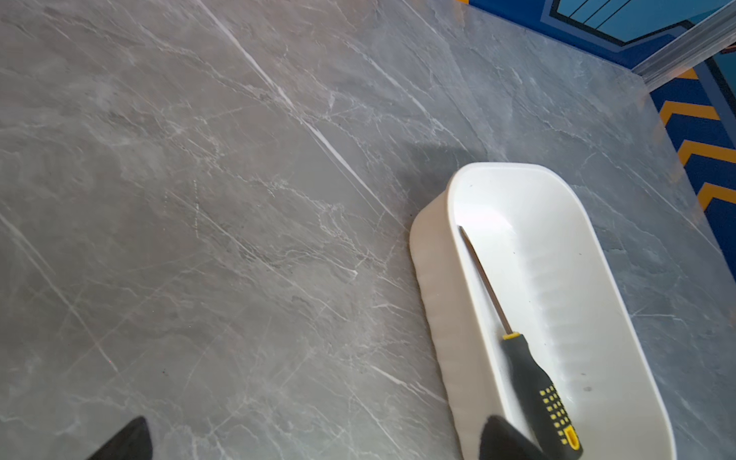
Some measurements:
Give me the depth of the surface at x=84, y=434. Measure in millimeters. 153 mm, roughly.
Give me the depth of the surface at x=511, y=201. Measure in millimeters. 348 mm, roughly.
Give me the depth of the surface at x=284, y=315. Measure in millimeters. 228 mm, roughly.
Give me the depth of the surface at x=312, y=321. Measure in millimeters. 237 mm, roughly.
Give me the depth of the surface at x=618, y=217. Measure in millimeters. 503 mm, roughly.
